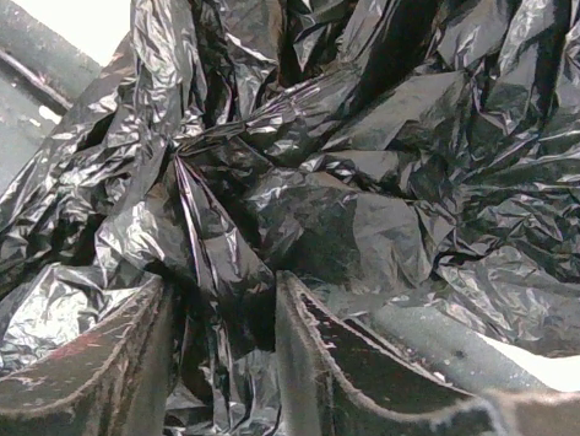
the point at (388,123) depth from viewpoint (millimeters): 151
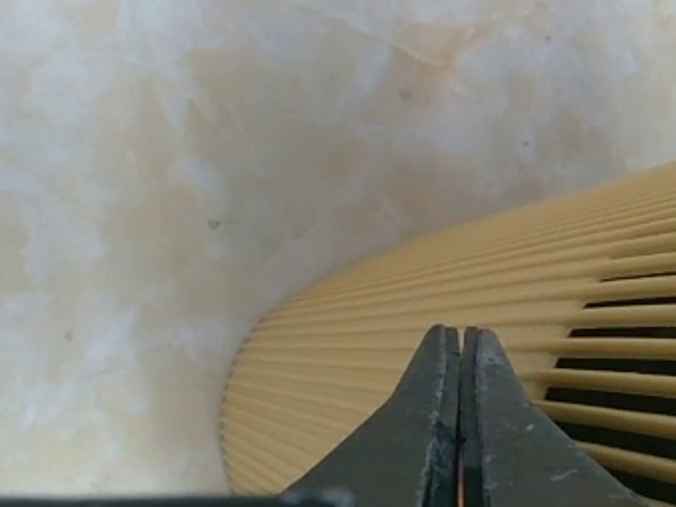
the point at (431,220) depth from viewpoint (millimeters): 368
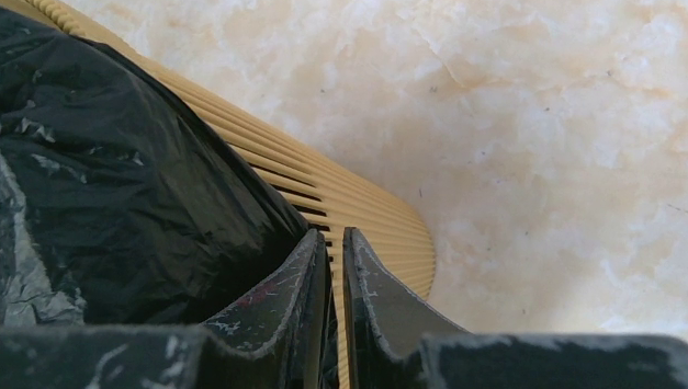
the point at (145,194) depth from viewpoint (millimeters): 116
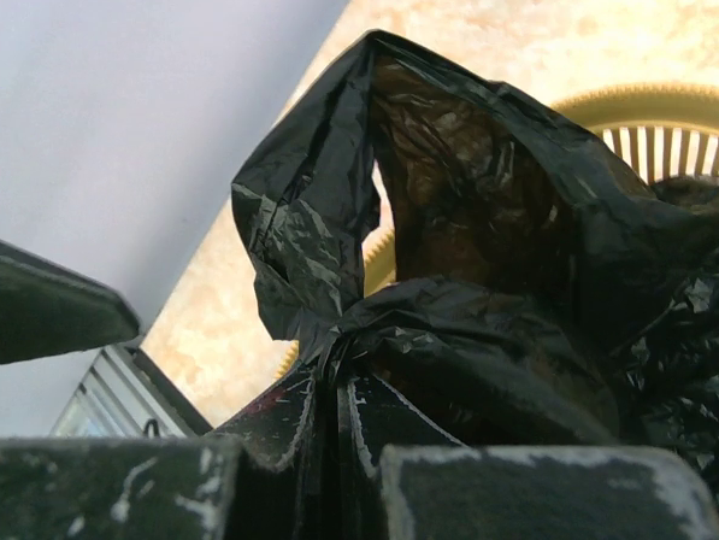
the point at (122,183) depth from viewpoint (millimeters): 655
